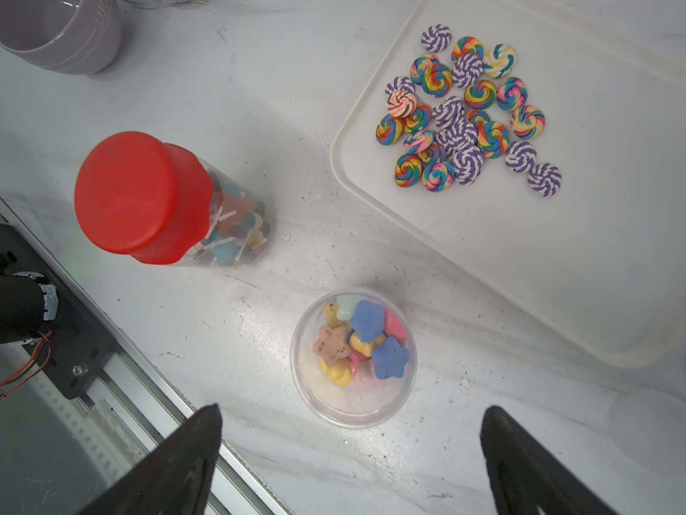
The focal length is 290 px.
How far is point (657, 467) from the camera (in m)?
0.220
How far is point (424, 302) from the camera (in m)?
0.256
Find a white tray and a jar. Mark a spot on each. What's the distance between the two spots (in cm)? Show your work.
White tray: pixel (609, 256), depth ≈ 23.4 cm
Jar: pixel (163, 210), depth ≈ 15.6 cm
Gap across the image ≈ 31.3 cm
Depth gap = 23.4 - 15.6 = 7.8 cm
Distance = √(gap across the image² + depth gap²) = √(31.3² + 7.8²) = 32.3 cm
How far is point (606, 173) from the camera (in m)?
0.238
